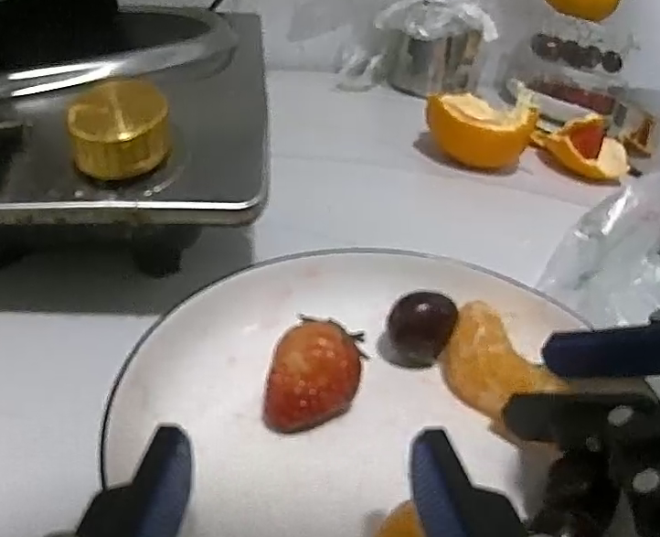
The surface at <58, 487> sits 15.7 cm from the camera.
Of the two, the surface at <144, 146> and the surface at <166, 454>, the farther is the surface at <144, 146>.
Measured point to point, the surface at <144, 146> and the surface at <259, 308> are 7.4 cm apart.
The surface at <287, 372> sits 17.5 cm from the camera.
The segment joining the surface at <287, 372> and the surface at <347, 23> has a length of 56.8 cm.
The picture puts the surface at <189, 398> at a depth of 17.9 cm.
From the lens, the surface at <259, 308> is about 21.2 cm away.
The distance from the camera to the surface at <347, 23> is 63.5 cm.
